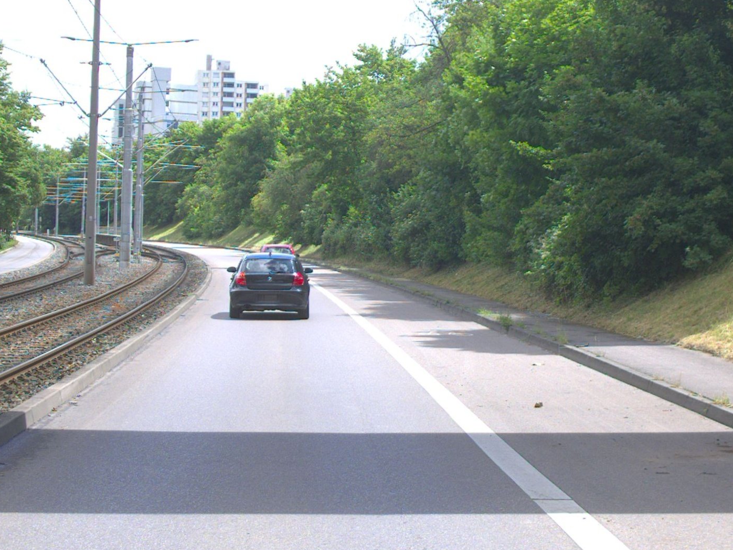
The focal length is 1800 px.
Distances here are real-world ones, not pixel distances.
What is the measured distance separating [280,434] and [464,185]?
148ft

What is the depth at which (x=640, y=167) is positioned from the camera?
32676 mm

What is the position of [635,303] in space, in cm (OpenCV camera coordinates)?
(510, 54, 3417)

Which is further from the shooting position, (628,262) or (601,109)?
(628,262)

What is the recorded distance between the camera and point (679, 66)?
31912 millimetres

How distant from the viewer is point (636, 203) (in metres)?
32.2

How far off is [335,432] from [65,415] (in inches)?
106

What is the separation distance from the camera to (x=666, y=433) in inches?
635

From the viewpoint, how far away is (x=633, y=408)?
18.5 m

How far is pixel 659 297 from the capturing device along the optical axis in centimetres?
3330

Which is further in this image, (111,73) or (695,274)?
(111,73)

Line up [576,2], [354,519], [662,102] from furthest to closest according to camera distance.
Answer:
1. [576,2]
2. [662,102]
3. [354,519]

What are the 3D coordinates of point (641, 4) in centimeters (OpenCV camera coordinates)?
(542, -528, 3544)

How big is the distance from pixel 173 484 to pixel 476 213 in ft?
166

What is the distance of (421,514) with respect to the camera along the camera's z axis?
36.0 ft

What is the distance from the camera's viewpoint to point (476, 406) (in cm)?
1839

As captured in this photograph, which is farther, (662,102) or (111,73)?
(111,73)

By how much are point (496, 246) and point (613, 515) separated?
136 feet

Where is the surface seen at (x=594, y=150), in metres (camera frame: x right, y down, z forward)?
(4.29, -2.32, 33.90)

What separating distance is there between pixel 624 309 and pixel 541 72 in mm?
10492

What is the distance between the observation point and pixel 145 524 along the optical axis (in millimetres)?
10525

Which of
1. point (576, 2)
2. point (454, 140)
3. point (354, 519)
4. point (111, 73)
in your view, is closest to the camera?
point (354, 519)

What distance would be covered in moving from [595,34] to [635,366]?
12956 mm
